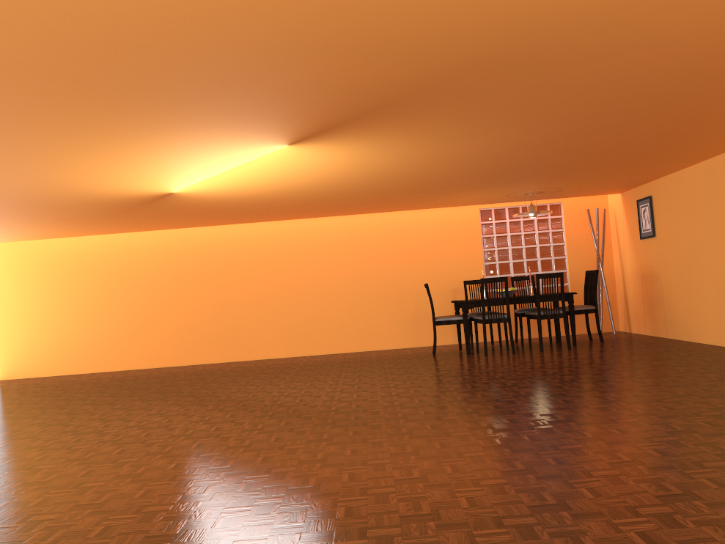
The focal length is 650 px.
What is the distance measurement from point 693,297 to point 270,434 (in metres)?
4.73

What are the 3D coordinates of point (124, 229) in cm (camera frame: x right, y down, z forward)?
(-281, -50, 768)

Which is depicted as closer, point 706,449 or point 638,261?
point 706,449

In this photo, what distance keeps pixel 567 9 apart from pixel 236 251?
652 cm

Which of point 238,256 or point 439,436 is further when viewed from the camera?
point 238,256

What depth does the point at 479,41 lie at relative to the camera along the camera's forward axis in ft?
8.56

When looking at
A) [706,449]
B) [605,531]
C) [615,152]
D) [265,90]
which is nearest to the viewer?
[605,531]

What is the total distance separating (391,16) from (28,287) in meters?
7.60

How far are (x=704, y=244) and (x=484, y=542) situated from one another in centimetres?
523

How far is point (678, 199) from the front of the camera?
6538 millimetres

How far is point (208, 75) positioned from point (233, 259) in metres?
5.77

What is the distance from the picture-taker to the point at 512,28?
250cm

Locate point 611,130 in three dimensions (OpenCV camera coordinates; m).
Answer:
(1.69, -0.96, 4.41)

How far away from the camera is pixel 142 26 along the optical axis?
2236mm

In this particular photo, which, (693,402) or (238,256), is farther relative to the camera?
(238,256)

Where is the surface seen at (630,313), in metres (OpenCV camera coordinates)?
(3.29, 0.51, 7.95)

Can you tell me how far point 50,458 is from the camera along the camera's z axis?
3.46 m

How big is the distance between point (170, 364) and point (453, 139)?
5.47 meters

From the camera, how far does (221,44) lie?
2.44m

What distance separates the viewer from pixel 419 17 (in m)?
2.33

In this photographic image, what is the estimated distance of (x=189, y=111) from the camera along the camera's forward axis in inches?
127

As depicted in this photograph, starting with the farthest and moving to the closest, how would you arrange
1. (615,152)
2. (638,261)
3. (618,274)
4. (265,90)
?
(618,274) → (638,261) → (615,152) → (265,90)

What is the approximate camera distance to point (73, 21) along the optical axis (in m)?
2.16
